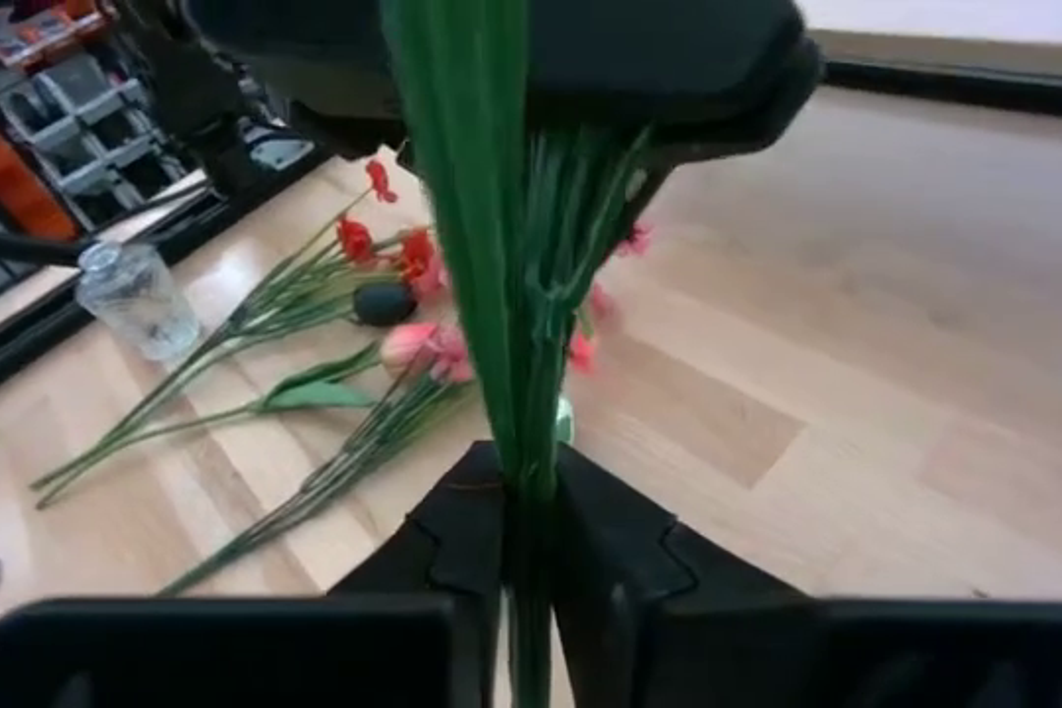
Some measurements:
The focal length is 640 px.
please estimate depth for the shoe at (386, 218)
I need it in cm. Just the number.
shoe not found
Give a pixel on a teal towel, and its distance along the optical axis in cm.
no teal towel in this image
Give the pixel coordinates of any loose flowers.
(315, 374)
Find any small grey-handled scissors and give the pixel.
not visible
Locate any bunched green stems and estimate the distance from the camera (cm).
(482, 187), 7.3 cm
